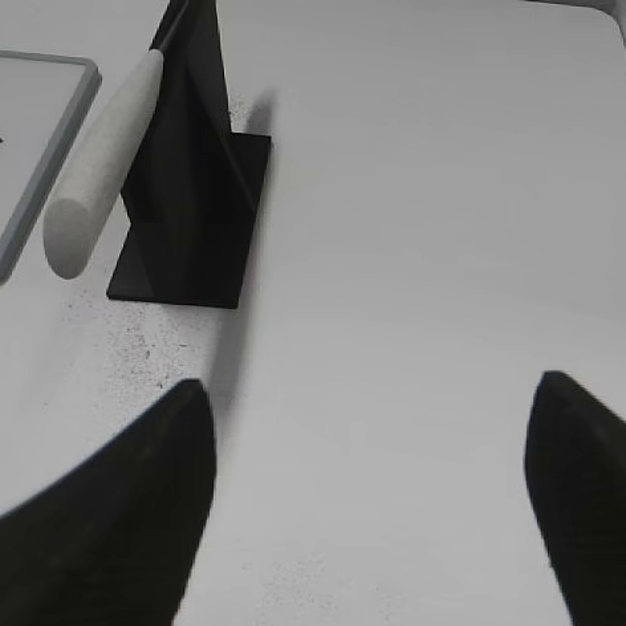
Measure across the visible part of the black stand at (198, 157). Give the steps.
Real span ≈ 16.7 cm
Endpoints: (168, 302), (220, 54)
Span in pixels = √((220 − 168)² + (302 − 54)²) = 253 px
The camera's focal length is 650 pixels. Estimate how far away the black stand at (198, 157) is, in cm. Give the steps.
Depth = focal length × real span / span in pixels = 650 × 16.7 / 253 = 42.9 cm
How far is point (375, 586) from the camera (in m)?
0.32
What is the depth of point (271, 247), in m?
0.43
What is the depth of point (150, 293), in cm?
39.8
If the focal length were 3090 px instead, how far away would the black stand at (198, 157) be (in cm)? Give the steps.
Depth = focal length × real span / span in pixels = 3090 × 16.7 / 253 = 204.0 cm
